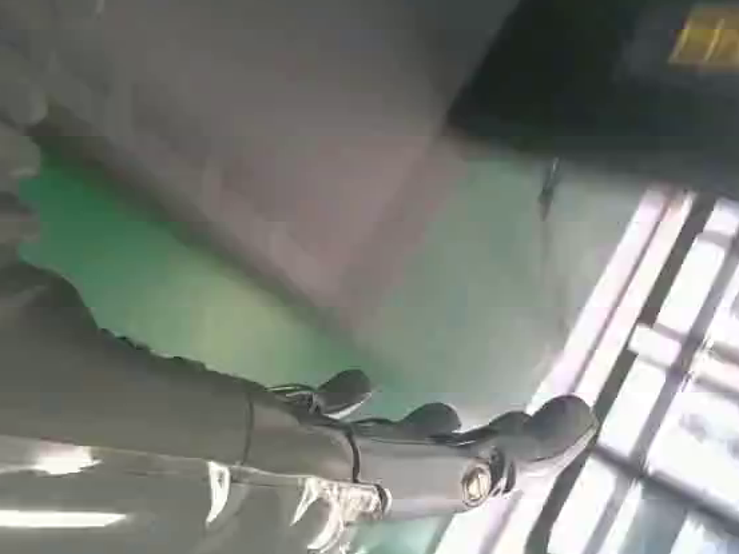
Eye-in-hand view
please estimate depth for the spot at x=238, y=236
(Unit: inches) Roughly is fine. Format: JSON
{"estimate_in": 13}

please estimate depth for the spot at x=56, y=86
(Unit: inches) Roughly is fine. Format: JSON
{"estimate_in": 9}

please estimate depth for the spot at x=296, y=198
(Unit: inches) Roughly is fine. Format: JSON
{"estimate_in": 13}

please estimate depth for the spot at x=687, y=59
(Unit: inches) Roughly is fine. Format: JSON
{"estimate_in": 11}

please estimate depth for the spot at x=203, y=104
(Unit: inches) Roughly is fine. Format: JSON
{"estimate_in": 11}

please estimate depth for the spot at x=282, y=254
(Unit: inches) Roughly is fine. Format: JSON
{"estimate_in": 14}

